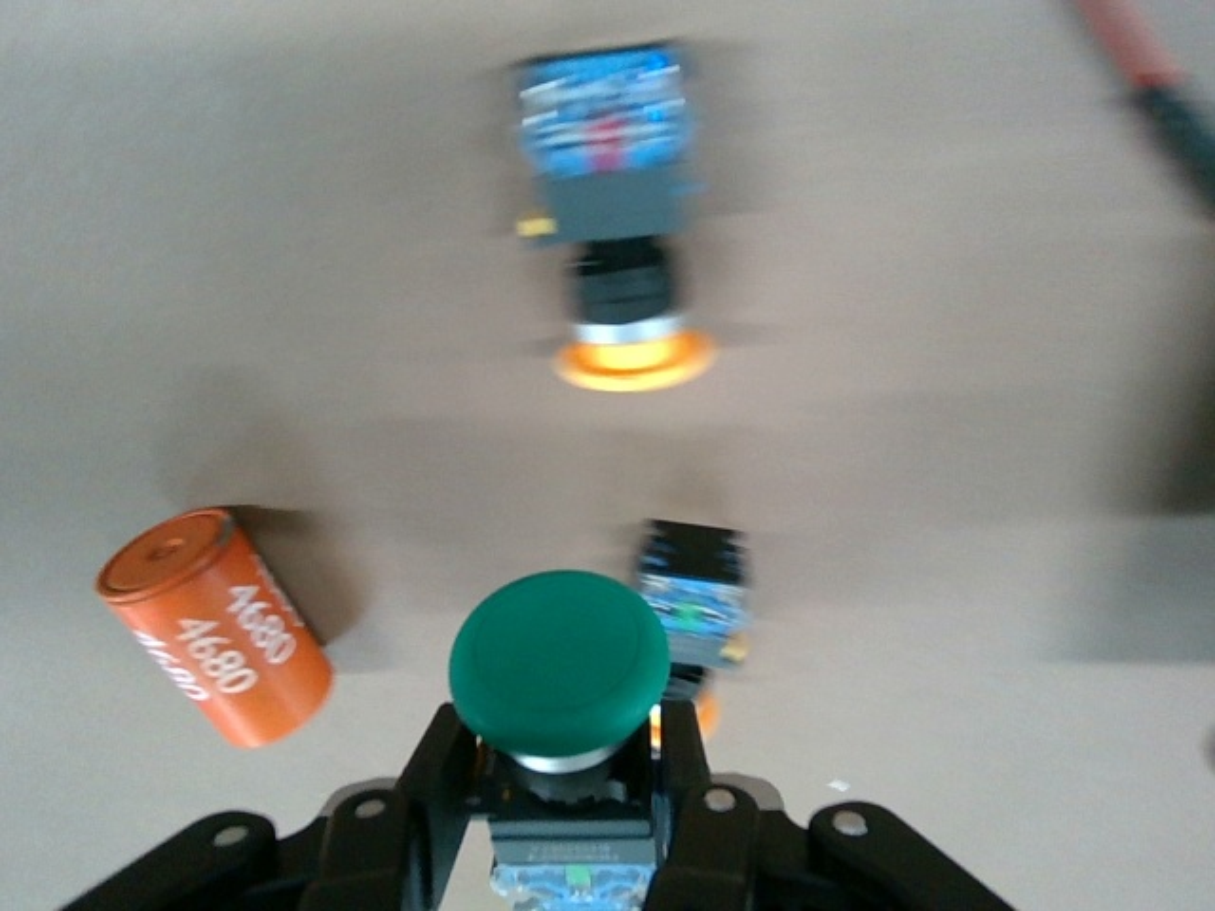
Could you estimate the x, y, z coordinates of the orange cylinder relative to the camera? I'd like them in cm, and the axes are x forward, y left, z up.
(23.6, 13.6, -4.0)

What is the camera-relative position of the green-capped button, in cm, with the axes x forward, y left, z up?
(12.2, 0.9, -3.4)

